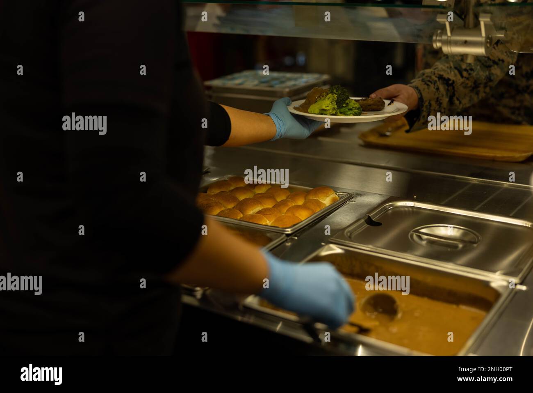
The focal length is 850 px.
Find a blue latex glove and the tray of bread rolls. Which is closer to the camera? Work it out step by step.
Blue latex glove: at (309, 290), depth: about 137.9 cm
Tray of bread rolls: at (267, 204), depth: about 193.1 cm
Compare the depths: 137.9 < 193.1
Closer to the camera: blue latex glove
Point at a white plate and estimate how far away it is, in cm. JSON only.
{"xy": [355, 119], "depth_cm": 186.9}
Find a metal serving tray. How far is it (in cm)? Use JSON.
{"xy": [419, 284], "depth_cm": 164.2}
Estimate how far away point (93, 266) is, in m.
1.349
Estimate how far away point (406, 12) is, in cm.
172.6
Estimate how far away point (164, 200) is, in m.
1.256
